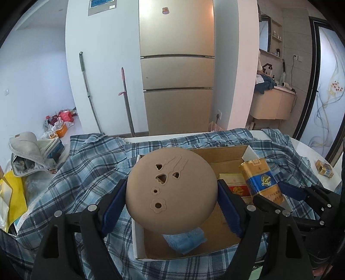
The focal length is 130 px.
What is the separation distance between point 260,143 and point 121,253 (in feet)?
1.28

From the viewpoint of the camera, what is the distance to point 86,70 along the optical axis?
1062 mm

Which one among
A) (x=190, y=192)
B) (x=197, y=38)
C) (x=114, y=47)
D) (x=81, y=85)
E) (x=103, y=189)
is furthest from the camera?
(x=81, y=85)

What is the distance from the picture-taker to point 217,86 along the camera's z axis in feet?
4.28

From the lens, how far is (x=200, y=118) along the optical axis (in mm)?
1061

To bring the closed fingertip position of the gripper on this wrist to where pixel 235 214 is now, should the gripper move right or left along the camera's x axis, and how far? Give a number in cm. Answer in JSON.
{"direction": "right", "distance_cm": 4.1}

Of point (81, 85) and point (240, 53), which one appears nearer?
point (240, 53)

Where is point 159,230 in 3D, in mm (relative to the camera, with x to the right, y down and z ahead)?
(-10, 65, 85)

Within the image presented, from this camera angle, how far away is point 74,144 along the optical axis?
0.913ft

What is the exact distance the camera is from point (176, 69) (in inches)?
31.70

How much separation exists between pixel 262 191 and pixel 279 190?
41mm

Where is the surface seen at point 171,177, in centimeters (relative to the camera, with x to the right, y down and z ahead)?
(-0.1, 2.6, 10.5)

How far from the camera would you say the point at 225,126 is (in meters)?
1.30

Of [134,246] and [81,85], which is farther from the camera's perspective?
[81,85]

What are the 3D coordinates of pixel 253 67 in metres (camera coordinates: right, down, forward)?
(0.724, -0.700, 0.879)

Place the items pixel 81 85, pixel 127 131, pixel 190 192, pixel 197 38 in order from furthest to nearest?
pixel 127 131, pixel 81 85, pixel 197 38, pixel 190 192

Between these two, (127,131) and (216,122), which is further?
(127,131)

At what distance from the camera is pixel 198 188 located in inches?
3.92

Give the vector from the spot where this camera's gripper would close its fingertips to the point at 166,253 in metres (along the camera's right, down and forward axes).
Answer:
(-0.008, 0.112, 0.004)

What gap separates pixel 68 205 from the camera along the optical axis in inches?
6.39

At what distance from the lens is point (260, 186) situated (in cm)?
14.9

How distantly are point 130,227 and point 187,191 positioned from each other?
0.13 meters

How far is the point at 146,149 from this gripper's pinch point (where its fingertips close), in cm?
19.3

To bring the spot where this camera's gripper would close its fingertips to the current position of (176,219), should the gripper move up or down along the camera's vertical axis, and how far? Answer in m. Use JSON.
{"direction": "down", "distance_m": 0.019}

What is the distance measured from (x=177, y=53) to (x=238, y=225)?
0.95m

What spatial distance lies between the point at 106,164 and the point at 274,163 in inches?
15.70

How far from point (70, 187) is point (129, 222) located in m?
0.13
